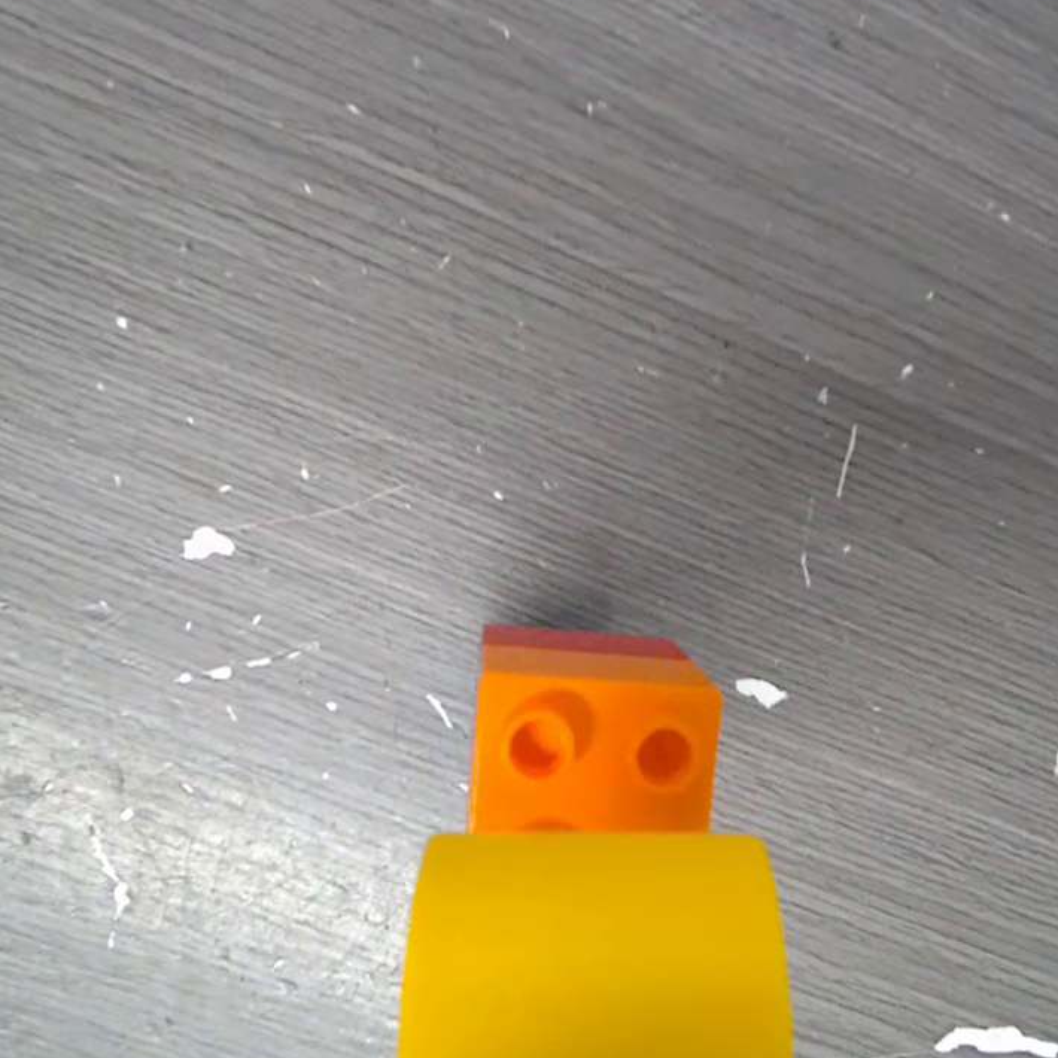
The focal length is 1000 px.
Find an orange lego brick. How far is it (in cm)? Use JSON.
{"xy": [601, 717], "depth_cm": 13.7}
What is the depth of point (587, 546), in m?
0.238
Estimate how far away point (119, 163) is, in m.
0.220
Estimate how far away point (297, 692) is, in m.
0.235
